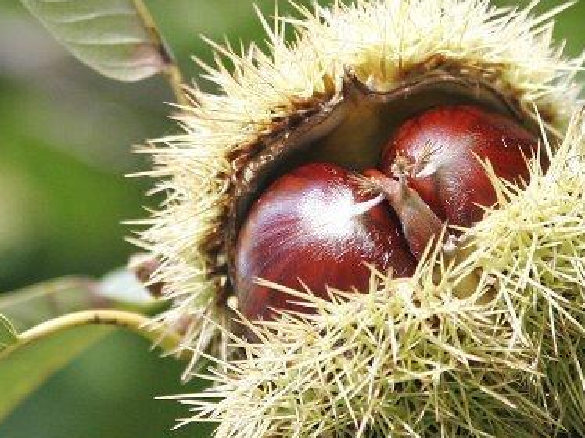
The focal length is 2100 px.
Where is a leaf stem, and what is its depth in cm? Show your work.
Location: (104, 319)
Endpoints: (21, 333), (172, 335)
Apparent size = sqrt((172 - 21)^2 + (335 - 333)^2) = 151 px
Physical size: about 2.1 cm
Distance from the camera = focal length * physical size / apparent size = 2100 * 2.1 / 151 = 29.2 cm
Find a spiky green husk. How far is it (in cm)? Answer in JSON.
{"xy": [466, 319], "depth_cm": 25.5}
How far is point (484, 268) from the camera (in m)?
0.26
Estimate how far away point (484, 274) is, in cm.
25.7
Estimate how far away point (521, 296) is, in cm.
25.5
